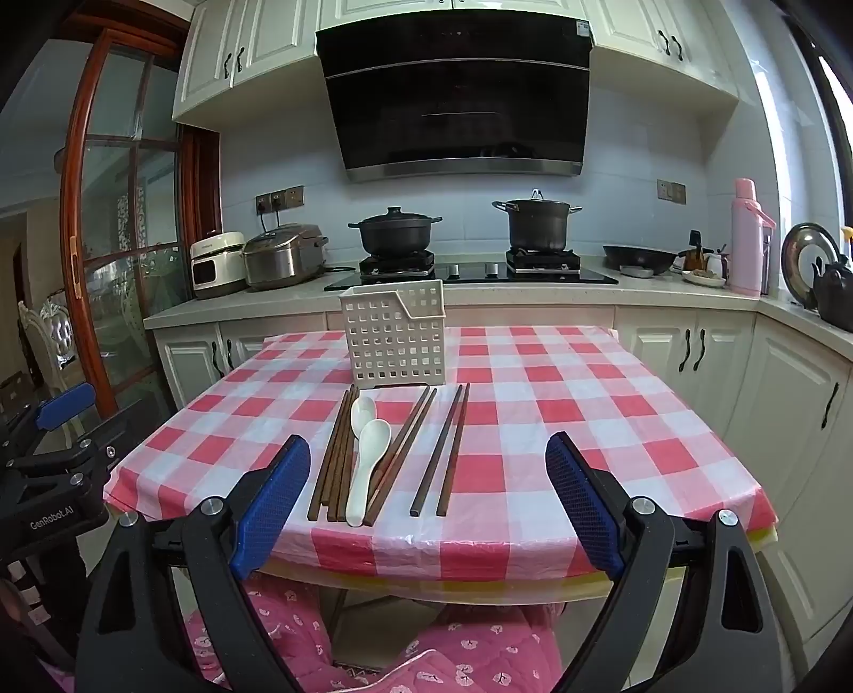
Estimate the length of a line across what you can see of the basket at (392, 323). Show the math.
Physical size ~ 14.1 cm
Edge pixels: (346, 338), (443, 331)
Size in the image = sqrt((443 - 346)**2 + (338 - 331)**2) = 97 px
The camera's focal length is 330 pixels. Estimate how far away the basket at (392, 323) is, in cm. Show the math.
Distance = focal length * physical size / size in the image = 330 * 14.1 / 97 = 48.0 cm
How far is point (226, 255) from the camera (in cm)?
103.6
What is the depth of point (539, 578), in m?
0.227
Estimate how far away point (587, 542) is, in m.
0.074
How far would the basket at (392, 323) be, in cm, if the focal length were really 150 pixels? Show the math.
Distance = focal length * physical size / size in the image = 150 * 14.1 / 97 = 21.8 cm
